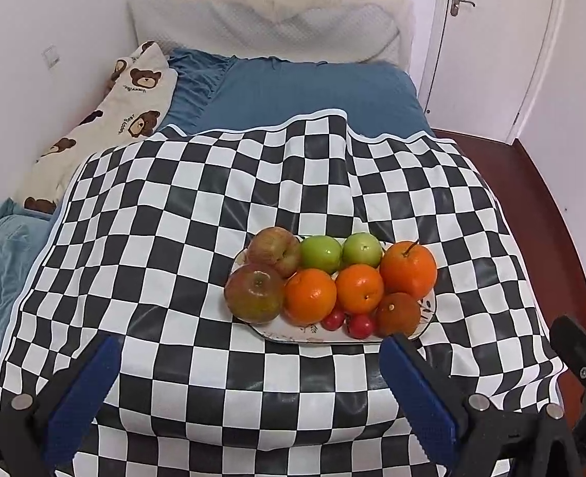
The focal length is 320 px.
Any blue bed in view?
Yes
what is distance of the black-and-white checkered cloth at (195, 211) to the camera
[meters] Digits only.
0.413
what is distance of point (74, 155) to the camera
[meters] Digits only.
0.904
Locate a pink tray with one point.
Not in this picture
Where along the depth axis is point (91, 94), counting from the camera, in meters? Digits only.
1.128
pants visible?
No
